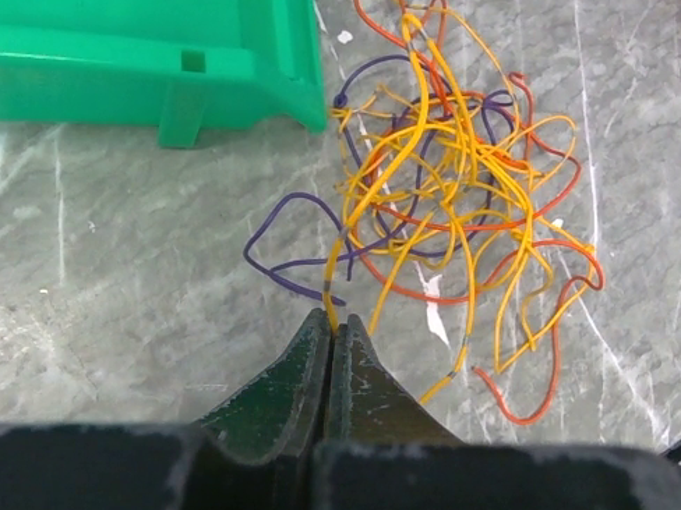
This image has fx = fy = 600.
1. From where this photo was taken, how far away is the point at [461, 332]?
28.2 centimetres
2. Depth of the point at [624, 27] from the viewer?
34.4 centimetres
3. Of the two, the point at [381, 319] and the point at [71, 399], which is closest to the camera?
the point at [71, 399]
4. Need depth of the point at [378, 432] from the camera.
7.8 centimetres
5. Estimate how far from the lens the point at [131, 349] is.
23.5 centimetres
